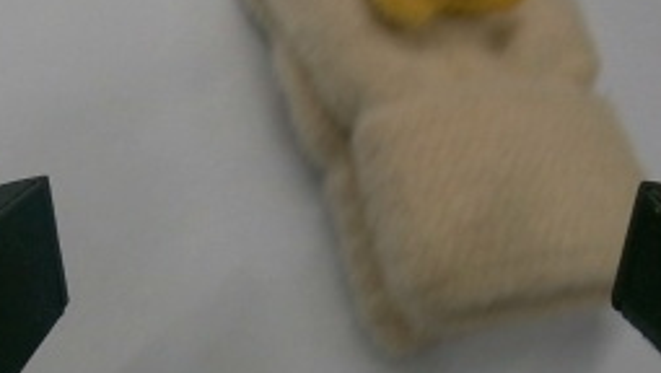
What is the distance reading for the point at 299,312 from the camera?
0.146 metres

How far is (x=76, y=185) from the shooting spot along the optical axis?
152 millimetres

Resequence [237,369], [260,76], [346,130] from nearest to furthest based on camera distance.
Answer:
[237,369] → [346,130] → [260,76]

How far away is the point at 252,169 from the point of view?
16.5cm

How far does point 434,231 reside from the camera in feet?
0.427

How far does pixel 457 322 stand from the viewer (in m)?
0.131

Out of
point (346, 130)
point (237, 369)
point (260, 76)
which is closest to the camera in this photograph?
point (237, 369)

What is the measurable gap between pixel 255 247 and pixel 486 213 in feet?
0.200

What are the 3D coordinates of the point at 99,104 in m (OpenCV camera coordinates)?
(-0.069, -0.024, 0.166)

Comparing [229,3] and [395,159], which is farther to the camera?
[229,3]

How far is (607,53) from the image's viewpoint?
0.219 metres

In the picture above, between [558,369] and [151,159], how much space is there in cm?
12.6

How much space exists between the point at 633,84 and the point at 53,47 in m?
0.202

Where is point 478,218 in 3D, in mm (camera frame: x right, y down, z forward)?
(34, 8, 132)

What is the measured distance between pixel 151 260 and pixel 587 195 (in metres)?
0.111

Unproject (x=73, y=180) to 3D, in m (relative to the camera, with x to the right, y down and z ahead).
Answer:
(-0.071, -0.002, 0.152)

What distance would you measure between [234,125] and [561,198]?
94mm

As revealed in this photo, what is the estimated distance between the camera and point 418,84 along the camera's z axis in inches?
5.96

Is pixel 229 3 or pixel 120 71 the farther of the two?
pixel 229 3

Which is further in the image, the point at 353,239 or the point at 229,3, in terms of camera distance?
the point at 229,3

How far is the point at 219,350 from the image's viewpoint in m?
0.137

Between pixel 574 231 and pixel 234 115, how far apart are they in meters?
0.101

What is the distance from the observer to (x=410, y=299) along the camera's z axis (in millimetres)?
129
